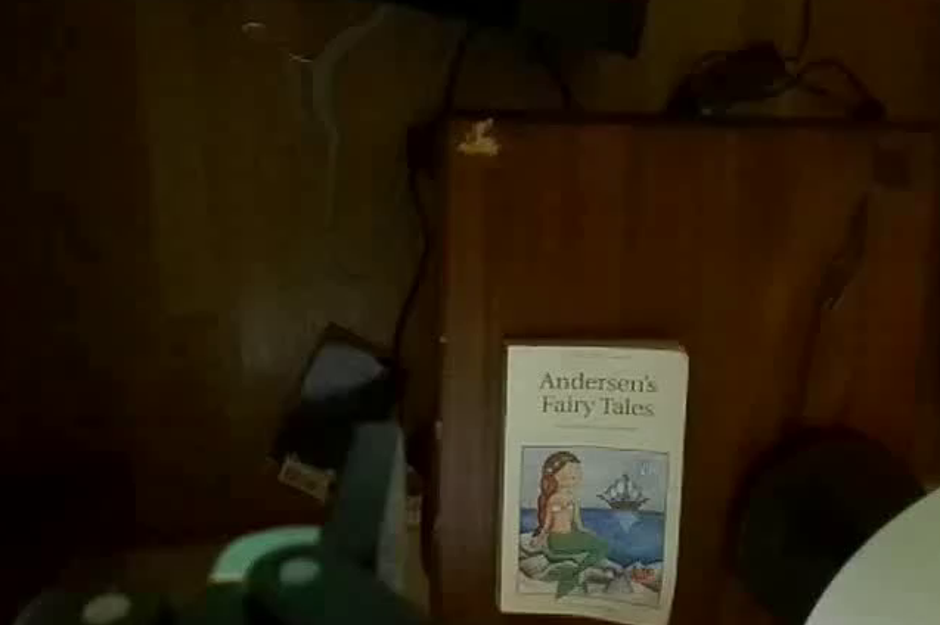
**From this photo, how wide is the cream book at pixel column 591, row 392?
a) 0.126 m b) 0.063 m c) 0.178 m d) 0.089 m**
a

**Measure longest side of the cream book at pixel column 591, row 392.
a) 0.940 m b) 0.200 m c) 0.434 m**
b

